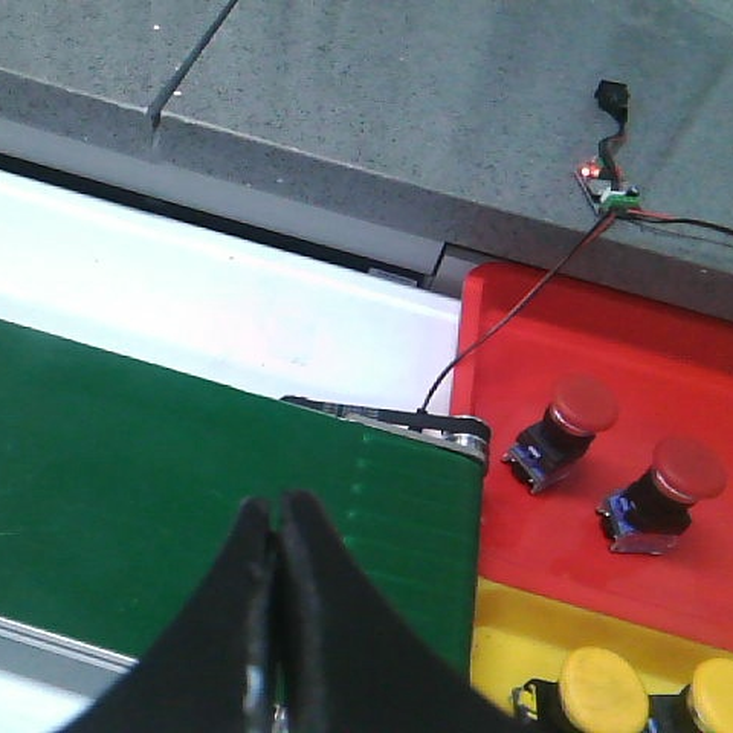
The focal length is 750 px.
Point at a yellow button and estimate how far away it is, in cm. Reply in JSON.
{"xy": [603, 695], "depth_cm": 31.8}
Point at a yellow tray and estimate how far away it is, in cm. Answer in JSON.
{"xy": [526, 632], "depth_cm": 40.6}
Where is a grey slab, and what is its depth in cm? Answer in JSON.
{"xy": [423, 118], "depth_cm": 55.8}
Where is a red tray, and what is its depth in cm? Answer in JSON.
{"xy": [684, 373], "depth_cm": 55.2}
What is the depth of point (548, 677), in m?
0.396
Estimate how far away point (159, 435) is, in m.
0.378
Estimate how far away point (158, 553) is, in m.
0.338
